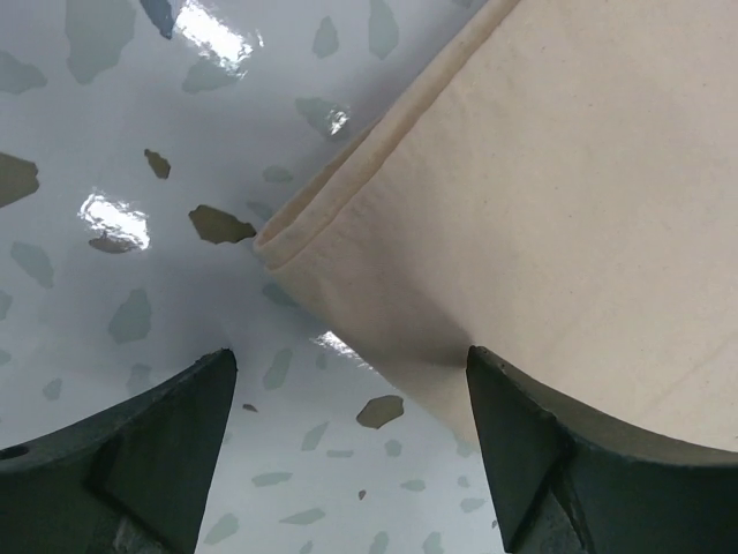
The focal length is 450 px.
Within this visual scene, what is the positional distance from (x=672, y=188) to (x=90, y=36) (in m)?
0.191

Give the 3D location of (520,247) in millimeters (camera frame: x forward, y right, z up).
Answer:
(151, 48, 11)

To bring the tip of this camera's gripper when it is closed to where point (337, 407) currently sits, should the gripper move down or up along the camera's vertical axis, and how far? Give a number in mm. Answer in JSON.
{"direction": "down", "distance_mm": 23}

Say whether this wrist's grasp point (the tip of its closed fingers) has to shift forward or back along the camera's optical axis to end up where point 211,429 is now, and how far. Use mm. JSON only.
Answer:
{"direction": "back", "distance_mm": 25}

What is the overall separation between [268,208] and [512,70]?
0.275 ft

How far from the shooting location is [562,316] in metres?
0.166

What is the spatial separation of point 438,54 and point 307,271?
7.3cm

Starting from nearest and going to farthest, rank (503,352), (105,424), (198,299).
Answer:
(105,424) → (198,299) → (503,352)

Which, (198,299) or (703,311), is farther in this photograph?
(703,311)

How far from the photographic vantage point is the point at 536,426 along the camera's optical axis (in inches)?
3.52

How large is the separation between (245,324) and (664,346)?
17.4cm

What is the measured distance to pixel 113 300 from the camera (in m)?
0.136

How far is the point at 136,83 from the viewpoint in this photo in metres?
0.117

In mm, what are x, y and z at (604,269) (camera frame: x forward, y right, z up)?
(166, 85, 4)

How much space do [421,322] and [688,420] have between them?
0.157 m

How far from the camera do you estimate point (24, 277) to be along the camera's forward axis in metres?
0.128

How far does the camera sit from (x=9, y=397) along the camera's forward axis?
139mm

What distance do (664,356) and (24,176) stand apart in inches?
9.46

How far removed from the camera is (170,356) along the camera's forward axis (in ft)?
0.479

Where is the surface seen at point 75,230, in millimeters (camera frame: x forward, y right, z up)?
(126, -85, 14)

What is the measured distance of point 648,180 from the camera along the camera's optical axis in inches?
6.31

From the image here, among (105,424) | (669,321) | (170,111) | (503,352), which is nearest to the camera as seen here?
(105,424)

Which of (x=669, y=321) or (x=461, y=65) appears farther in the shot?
(x=669, y=321)

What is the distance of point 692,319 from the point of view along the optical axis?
19.1 cm

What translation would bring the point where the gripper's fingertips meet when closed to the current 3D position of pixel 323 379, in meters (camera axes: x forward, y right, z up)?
(0.014, -0.011, -0.011)

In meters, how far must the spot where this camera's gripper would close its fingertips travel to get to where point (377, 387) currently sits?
0.027

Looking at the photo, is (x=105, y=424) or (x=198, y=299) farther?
(x=198, y=299)
